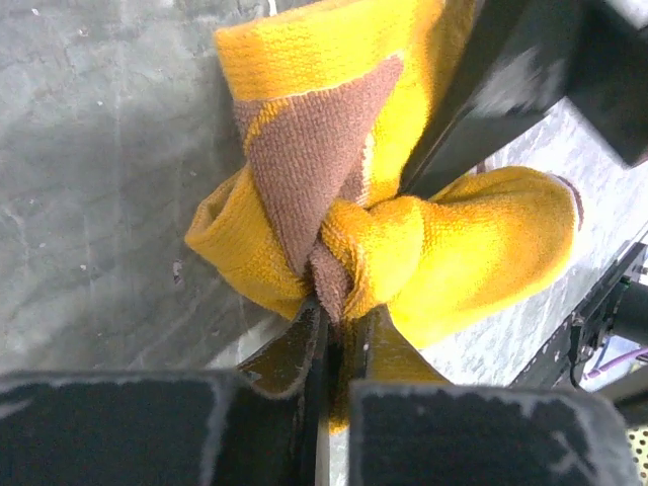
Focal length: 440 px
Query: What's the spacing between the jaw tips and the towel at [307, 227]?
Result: approx. 1.8 inches
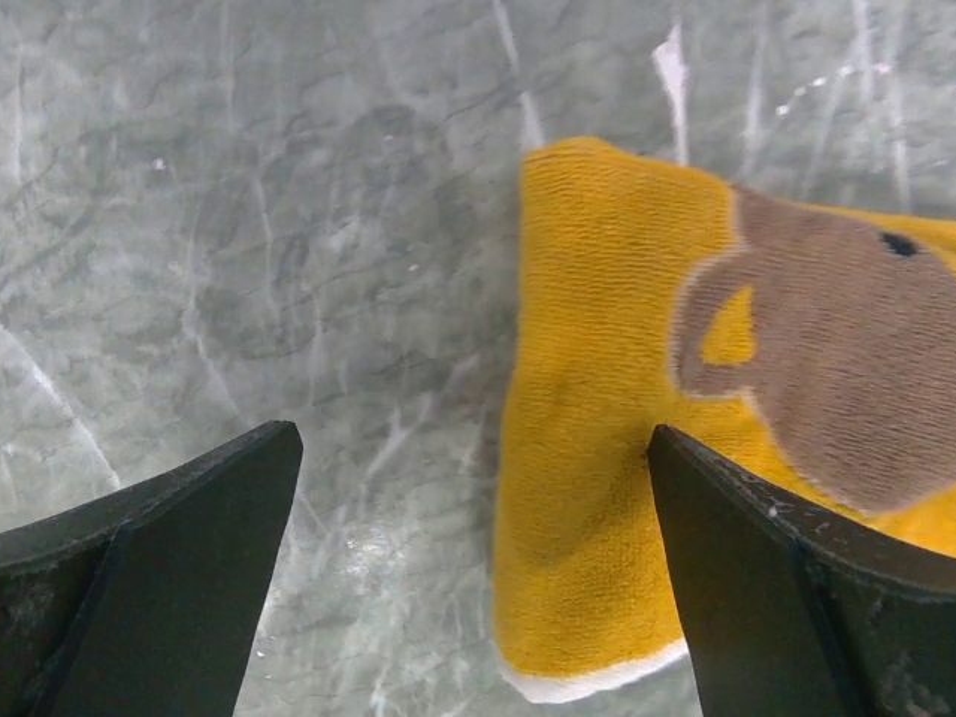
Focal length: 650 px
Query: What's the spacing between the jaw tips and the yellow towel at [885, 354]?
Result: approx. 4.1 inches
